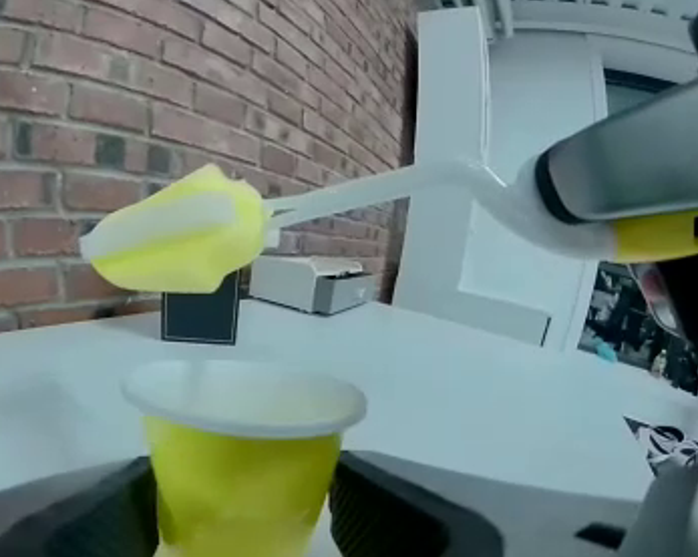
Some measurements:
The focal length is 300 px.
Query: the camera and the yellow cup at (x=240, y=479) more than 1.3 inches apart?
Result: Yes.
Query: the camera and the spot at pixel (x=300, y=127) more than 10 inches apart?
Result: Yes.
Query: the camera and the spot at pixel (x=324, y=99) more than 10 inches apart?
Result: Yes.
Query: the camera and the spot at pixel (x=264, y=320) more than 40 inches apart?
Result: No.
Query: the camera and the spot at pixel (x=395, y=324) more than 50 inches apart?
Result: No.
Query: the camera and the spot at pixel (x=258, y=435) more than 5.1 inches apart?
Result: No.
